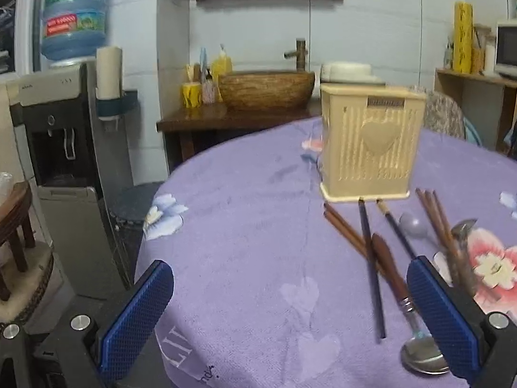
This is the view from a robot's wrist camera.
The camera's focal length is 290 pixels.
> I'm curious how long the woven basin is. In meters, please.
0.346 m
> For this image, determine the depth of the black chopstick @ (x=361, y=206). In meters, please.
0.388 m
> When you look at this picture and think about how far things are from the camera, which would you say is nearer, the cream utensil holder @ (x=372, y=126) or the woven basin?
the cream utensil holder
